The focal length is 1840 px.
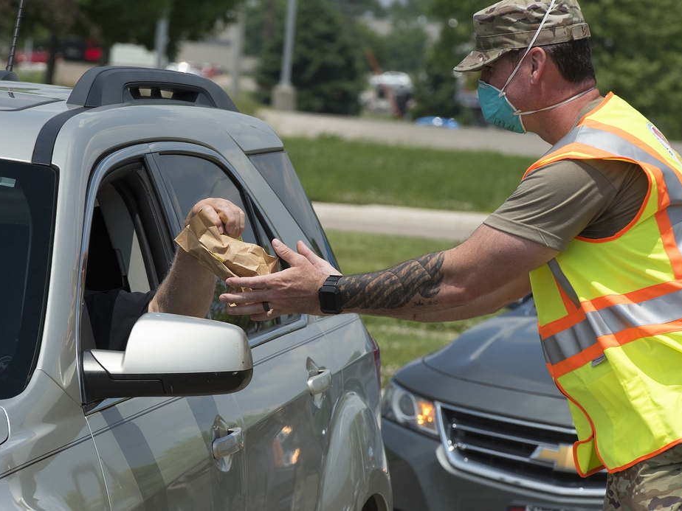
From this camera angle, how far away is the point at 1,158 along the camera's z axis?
4128 mm

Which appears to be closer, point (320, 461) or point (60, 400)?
point (60, 400)

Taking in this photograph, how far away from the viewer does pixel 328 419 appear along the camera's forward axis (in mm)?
5555

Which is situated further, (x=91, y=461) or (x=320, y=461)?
(x=320, y=461)

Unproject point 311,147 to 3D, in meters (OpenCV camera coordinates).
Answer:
(-0.74, -2.72, 46.44)

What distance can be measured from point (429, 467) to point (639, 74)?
70312mm

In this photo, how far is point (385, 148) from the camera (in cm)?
4765

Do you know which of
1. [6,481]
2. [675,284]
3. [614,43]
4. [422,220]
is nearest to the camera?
[6,481]

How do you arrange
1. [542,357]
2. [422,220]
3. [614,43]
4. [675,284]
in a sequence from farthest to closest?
[614,43] > [422,220] > [542,357] > [675,284]

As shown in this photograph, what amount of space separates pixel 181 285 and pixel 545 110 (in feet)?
3.77

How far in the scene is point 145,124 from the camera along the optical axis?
479 cm

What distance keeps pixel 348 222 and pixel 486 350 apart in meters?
25.3

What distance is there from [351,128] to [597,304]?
175ft

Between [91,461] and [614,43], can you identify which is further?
[614,43]

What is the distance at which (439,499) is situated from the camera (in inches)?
320

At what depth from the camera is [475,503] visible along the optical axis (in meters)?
8.00

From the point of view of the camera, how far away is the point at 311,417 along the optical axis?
17.5 feet

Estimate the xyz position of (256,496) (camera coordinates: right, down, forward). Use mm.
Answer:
(-211, 603, 4602)

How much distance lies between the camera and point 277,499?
4816 mm

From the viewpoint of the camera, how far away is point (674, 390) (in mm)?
4642

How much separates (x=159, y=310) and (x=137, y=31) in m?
38.0

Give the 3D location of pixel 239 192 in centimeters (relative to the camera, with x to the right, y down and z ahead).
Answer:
(-31, -19, 557)

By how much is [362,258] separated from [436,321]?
18.0 meters
